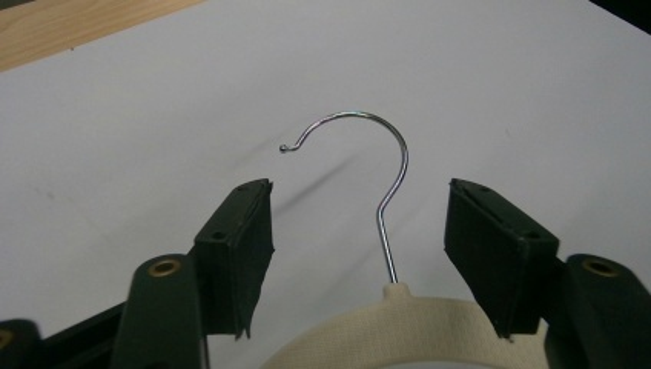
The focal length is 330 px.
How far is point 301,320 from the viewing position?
0.484 feet

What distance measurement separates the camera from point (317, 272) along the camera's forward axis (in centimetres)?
15.9

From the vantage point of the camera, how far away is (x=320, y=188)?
0.182 metres

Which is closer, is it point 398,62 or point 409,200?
point 409,200

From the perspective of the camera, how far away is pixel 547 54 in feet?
0.873

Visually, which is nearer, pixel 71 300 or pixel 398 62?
pixel 71 300

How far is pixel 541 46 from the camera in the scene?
27.0 cm

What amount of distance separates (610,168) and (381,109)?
0.152 meters

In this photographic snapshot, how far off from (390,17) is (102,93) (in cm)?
21.3

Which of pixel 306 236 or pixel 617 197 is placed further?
pixel 617 197

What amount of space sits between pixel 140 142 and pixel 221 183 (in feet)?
0.175

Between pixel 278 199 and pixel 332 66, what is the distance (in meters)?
0.109

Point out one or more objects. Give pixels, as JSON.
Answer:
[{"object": "hook wire", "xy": [403, 154]}]

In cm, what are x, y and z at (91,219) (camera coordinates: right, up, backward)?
(-11.3, -1.7, -15.9)

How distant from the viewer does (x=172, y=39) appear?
0.227 meters

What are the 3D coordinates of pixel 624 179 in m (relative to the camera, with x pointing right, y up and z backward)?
(0.189, 0.003, -0.210)

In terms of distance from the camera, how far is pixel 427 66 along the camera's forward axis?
0.242 m

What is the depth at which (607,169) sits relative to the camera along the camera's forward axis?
212 mm
